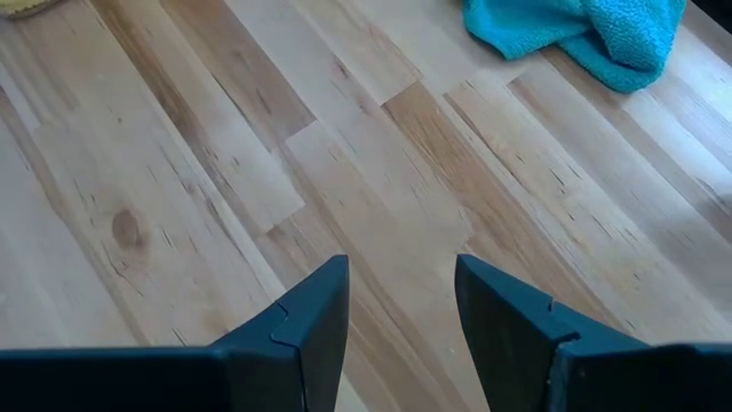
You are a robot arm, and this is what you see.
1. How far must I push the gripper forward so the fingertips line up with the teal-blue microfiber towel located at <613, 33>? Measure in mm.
The teal-blue microfiber towel located at <613, 33>: 207mm.
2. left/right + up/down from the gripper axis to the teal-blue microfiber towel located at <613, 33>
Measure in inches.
Shift 6.7in right and 3.1in up.
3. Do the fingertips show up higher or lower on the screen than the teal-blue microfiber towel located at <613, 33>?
In the image, the fingertips appear lower than the teal-blue microfiber towel located at <613, 33>.
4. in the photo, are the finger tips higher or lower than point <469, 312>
The finger tips are higher in the photo.
